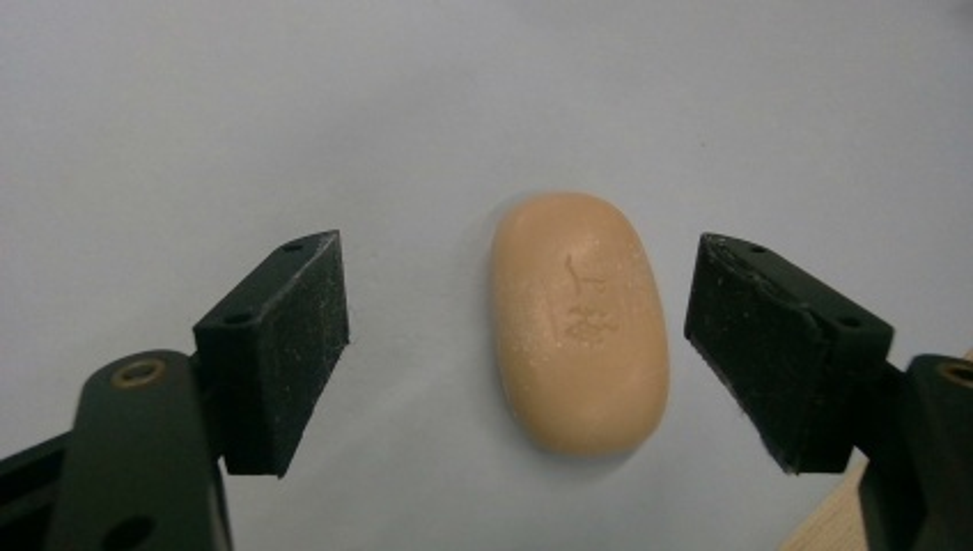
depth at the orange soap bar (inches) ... 6.3
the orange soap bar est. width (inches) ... 2.1
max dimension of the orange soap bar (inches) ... 3.5
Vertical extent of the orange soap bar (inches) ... 1.1
